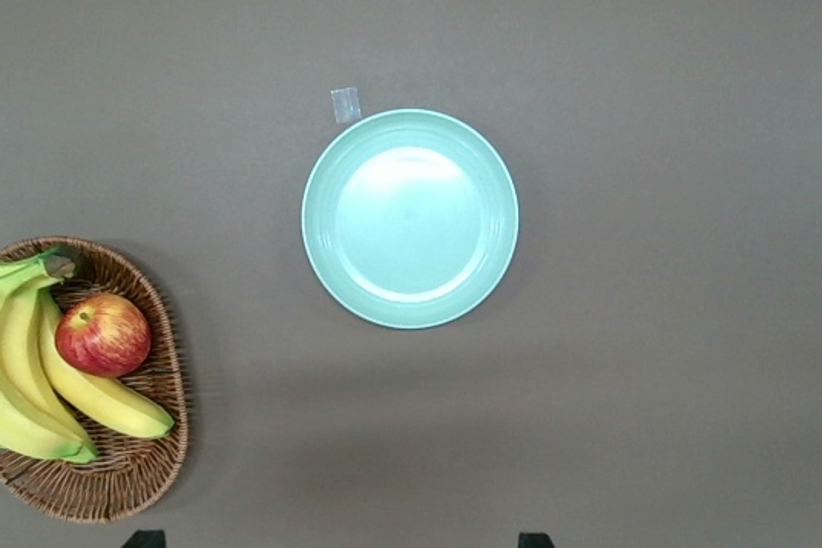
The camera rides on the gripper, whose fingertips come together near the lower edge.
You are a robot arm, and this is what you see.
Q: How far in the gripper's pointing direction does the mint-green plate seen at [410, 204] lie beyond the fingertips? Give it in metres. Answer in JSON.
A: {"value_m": 0.410}
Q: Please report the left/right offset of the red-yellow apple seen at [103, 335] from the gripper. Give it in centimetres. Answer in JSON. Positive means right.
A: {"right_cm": -23.7}
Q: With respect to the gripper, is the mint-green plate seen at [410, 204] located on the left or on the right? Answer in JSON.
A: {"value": "right"}
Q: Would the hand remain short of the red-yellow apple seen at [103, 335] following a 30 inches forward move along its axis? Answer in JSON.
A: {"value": false}
